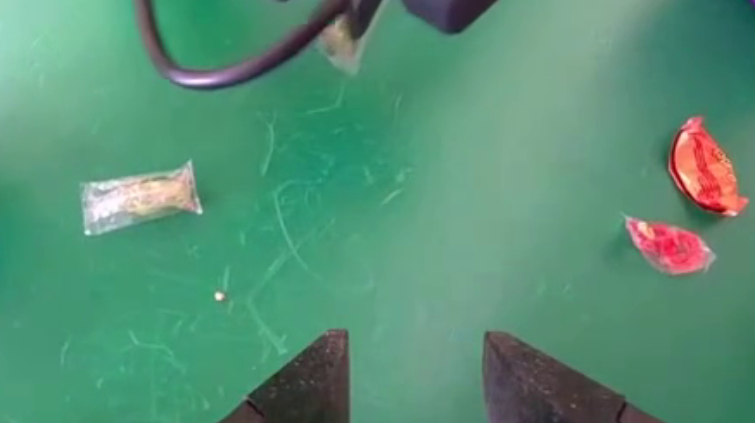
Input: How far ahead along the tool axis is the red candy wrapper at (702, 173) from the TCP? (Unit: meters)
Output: Approximately 0.303 meters.
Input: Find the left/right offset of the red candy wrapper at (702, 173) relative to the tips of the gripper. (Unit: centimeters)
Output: It comes to 23.1 centimeters right.
